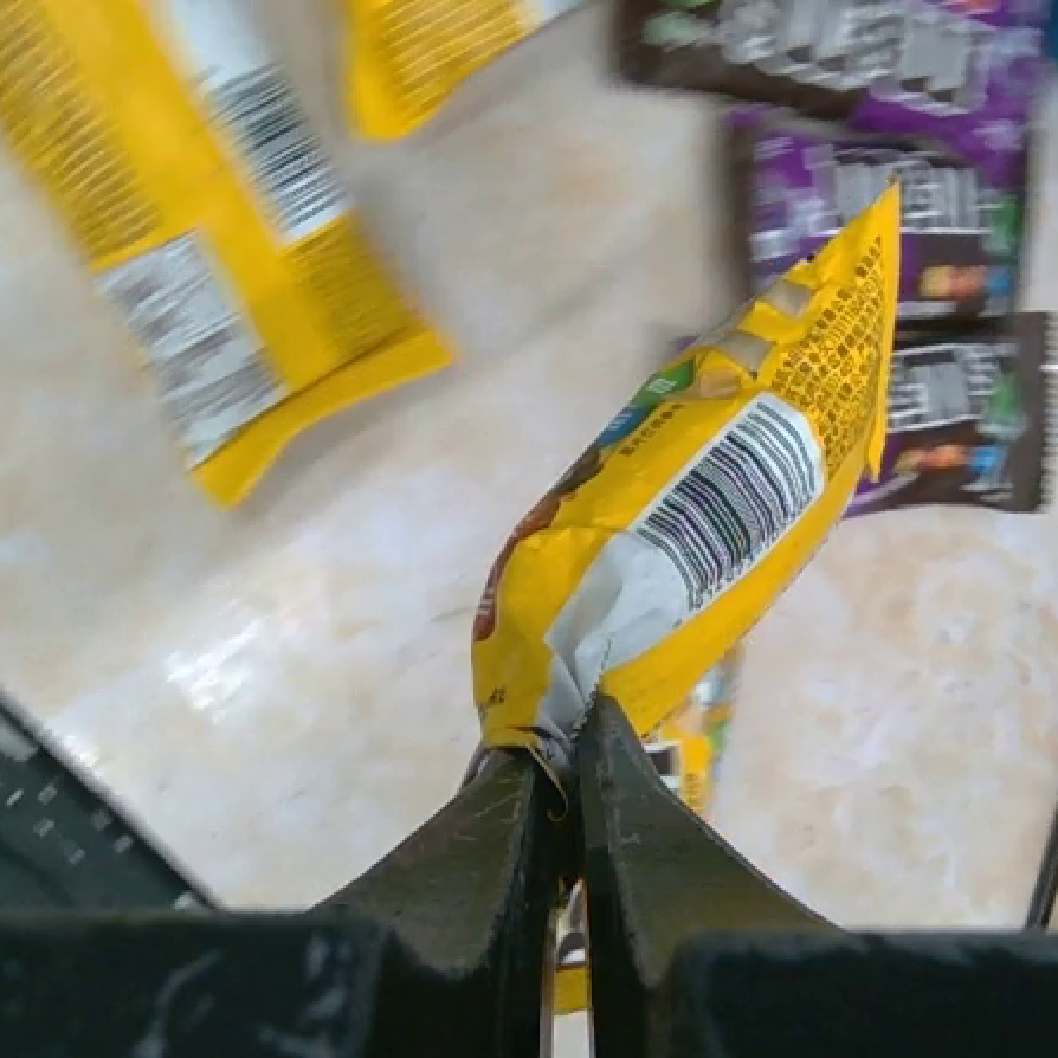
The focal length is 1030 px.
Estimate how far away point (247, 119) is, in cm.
19.5
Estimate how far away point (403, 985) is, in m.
0.038
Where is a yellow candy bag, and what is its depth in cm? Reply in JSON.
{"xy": [138, 95], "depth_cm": 18.3}
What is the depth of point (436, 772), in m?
0.268
